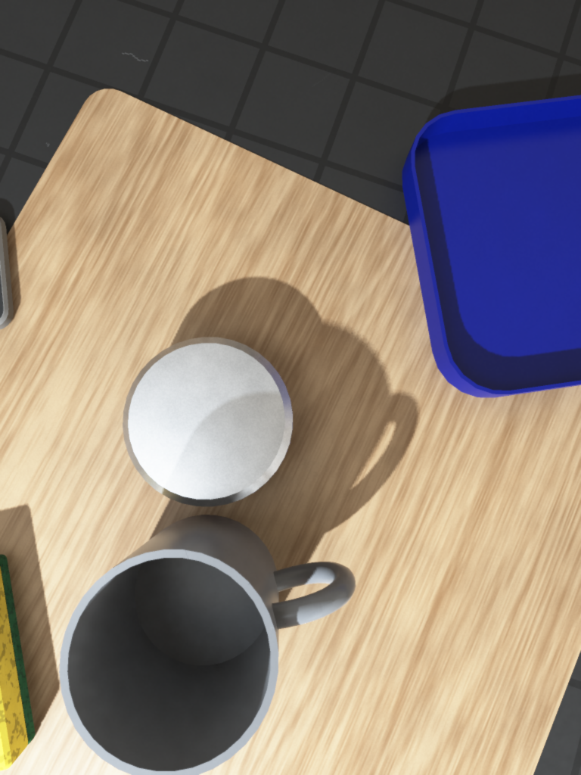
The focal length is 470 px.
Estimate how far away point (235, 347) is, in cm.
23.8
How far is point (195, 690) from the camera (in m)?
0.224
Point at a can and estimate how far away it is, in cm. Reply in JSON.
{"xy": [207, 421], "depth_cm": 23.3}
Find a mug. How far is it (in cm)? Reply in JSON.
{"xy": [185, 645], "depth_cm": 25.0}
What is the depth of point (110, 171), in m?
0.283
